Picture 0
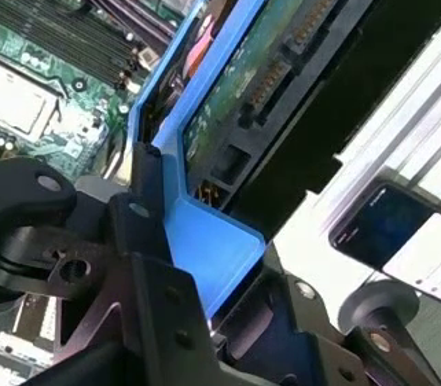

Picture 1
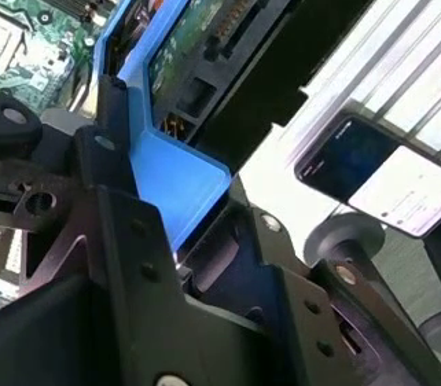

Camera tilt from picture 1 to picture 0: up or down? up
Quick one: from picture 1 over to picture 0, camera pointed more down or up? up
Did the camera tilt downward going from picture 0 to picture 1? yes
